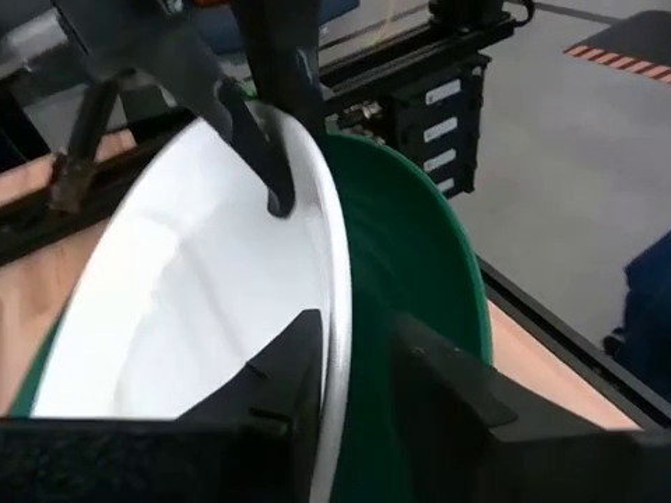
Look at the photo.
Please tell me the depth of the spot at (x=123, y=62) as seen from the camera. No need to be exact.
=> The spot at (x=123, y=62) sits about 11 cm away.
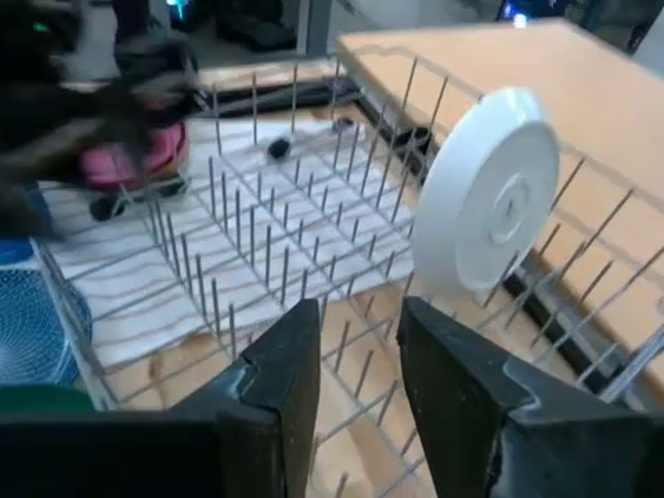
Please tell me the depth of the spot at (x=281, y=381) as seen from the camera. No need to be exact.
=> The spot at (x=281, y=381) sits about 7 cm away.
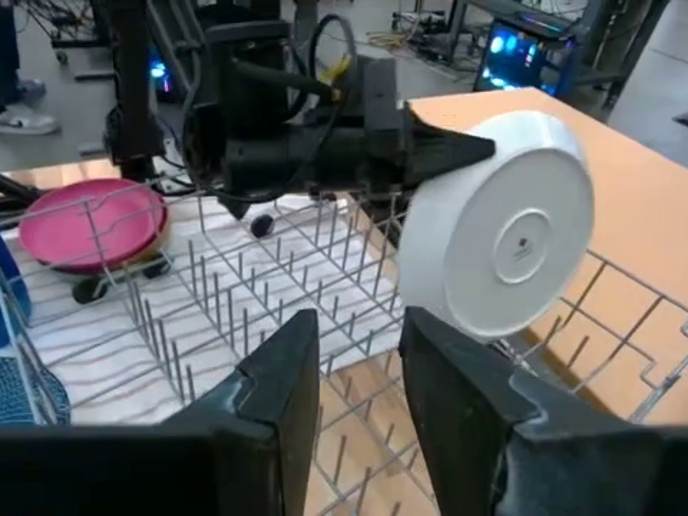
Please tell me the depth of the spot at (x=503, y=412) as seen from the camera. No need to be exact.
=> The spot at (x=503, y=412) sits about 6 cm away.
